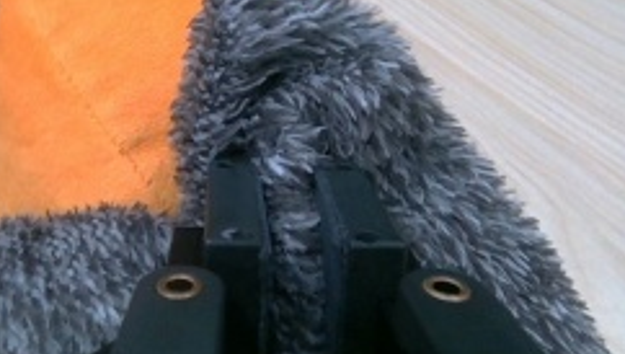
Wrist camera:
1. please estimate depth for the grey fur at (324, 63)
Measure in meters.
~0.095 meters
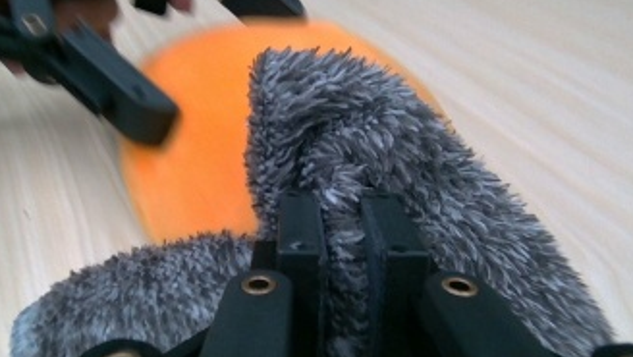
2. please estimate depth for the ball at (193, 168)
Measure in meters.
~0.116 meters
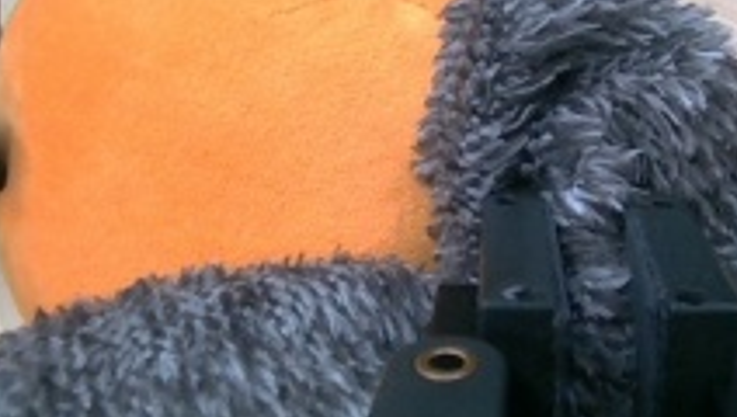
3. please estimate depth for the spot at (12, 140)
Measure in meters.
~0.166 meters
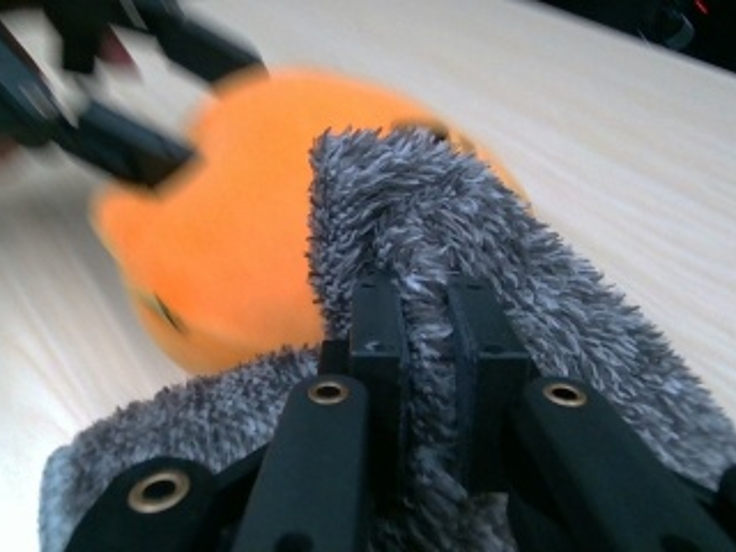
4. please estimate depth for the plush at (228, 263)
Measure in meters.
~0.109 meters
